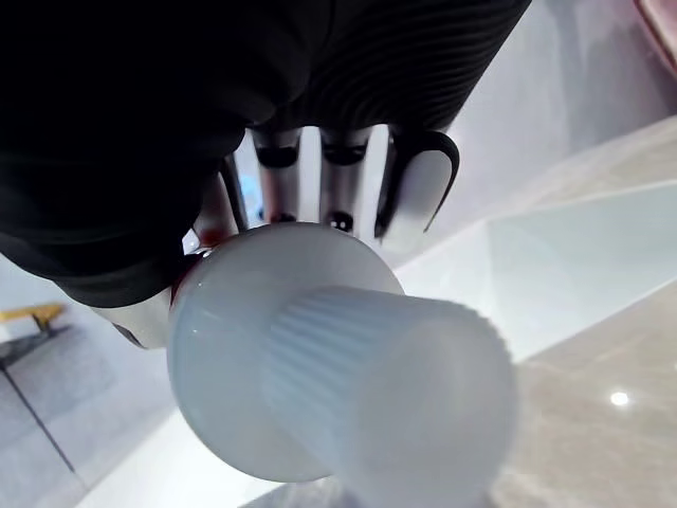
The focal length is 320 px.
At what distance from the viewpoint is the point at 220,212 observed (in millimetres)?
114

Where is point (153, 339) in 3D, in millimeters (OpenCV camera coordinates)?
(-53, 23, 95)

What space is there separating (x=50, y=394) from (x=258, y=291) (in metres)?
0.800

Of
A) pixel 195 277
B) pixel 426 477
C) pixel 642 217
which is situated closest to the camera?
pixel 426 477

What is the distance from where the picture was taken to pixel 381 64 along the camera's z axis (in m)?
0.060

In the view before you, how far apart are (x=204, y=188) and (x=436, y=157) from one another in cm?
6.0

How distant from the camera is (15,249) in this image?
0.203ft

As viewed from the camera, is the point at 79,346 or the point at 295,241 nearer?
the point at 295,241

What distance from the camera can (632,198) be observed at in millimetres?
158

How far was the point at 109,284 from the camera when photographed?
0.234 ft

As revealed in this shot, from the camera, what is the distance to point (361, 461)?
4.5cm

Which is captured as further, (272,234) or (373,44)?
(272,234)

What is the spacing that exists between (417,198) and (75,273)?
0.089 meters

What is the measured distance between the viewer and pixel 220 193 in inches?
4.26

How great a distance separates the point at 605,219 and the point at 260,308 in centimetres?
18.5

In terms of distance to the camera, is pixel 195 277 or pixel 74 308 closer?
pixel 195 277

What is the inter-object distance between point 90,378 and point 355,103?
74.9cm

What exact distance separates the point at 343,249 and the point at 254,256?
0.070 ft

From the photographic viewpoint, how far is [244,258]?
0.075 meters

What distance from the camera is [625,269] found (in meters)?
0.147

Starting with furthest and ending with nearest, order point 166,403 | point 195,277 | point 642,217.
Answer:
1. point 166,403
2. point 642,217
3. point 195,277

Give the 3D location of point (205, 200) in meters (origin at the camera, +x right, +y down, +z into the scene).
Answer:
(-0.041, -0.021, 0.105)

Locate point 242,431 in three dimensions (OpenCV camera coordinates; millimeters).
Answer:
(-20, 38, 72)
